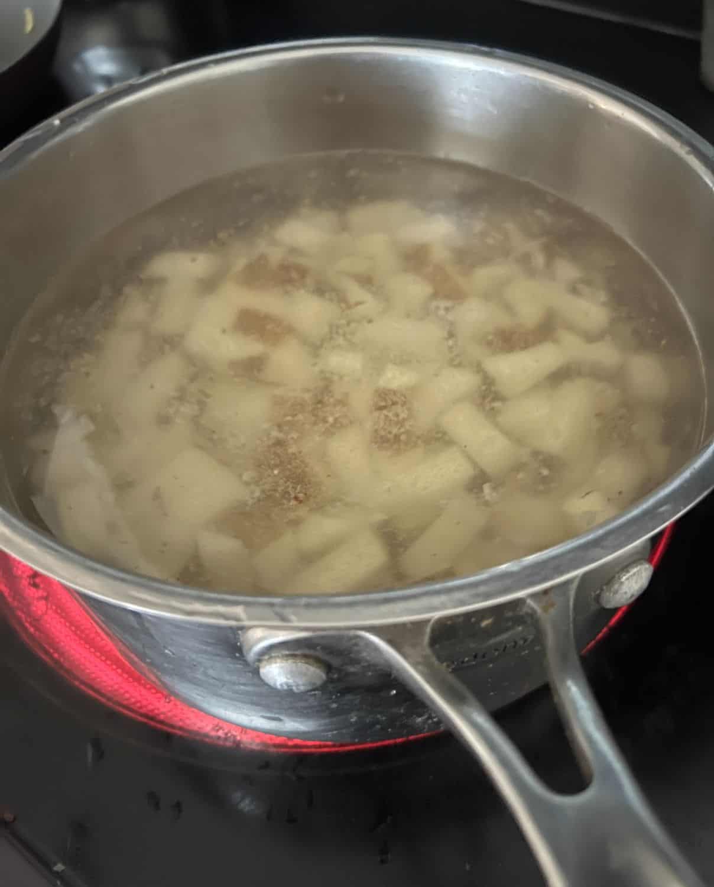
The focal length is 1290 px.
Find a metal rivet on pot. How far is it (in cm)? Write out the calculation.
Position in the image: (292, 672)
Edges: (258, 669), (326, 675)
Size in pixels = sqrt((326 - 258)**2 + (675 - 669)**2) = 68 px
Physical size ~ 1.5 cm
Depth = focal length * physical size / size in pixels = 1290 * 1.5 / 68 = 28.5 cm
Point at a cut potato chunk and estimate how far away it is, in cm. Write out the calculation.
Position in the image: (185, 493)
Edges: (125, 510), (241, 481)
Size in pixels = sqrt((241 - 125)**2 + (510 - 481)**2) = 120 px
Physical size ~ 3.4 cm
Depth = focal length * physical size / size in pixels = 1290 * 3.4 / 120 = 36.5 cm
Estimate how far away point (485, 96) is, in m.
0.44
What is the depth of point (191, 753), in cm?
35.6
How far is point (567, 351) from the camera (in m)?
0.41
